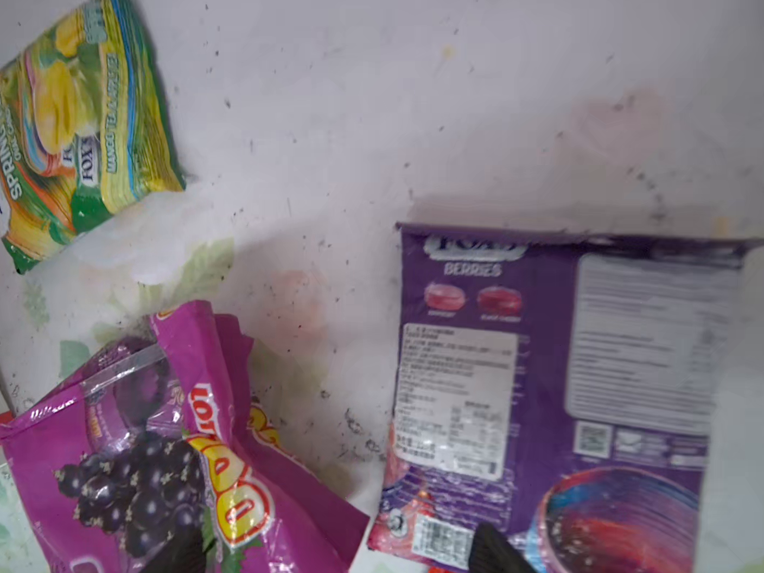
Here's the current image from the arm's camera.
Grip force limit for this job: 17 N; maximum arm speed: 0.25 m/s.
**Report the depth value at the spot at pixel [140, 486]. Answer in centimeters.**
16.2 cm

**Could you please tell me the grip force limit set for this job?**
17 N

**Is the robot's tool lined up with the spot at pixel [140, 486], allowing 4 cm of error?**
no

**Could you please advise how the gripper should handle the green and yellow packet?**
Grip gently without crushing it

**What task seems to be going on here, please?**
A gripper seems to be picking up or sorting packets of sweets on a table.

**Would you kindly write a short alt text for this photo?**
Colourful sweet packets lie on a pale, floral-patterned surface, seen from above.

